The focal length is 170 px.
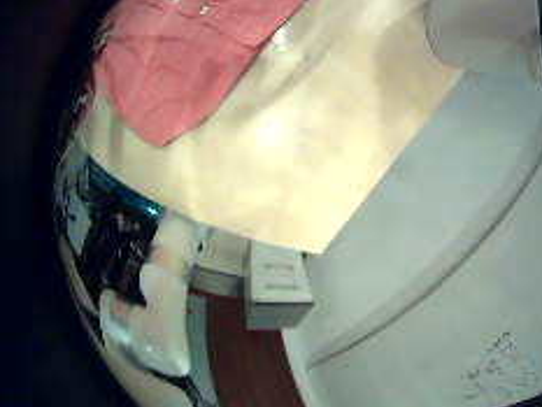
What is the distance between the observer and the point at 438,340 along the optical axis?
0.347 m

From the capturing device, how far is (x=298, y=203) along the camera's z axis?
1.179ft

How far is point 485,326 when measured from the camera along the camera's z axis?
195 millimetres

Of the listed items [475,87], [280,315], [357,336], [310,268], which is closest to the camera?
[475,87]

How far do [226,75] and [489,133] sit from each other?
888 millimetres

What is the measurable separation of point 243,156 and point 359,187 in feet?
0.767

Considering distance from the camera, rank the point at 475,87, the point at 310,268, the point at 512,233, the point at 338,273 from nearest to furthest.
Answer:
the point at 512,233, the point at 475,87, the point at 338,273, the point at 310,268

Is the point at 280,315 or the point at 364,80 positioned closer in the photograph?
the point at 364,80

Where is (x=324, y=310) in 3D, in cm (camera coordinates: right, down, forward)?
(28.5, 73.0, 107.3)

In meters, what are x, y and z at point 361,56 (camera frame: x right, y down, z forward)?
(0.109, -0.229, 0.191)

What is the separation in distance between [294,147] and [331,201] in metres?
0.141

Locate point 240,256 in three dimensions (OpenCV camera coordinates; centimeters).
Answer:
(-32.0, 51.2, 182.5)

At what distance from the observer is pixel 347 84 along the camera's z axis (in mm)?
221

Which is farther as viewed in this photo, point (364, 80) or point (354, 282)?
point (354, 282)

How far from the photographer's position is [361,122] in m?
0.253

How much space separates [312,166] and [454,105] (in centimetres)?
87.0

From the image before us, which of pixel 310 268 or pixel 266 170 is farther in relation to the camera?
pixel 310 268

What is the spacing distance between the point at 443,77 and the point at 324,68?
9.85 inches

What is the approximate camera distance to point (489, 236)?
9.90 inches

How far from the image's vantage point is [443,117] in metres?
0.493

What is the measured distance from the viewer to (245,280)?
4.679 feet

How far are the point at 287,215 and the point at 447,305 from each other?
0.661 meters

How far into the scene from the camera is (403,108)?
0.736 feet
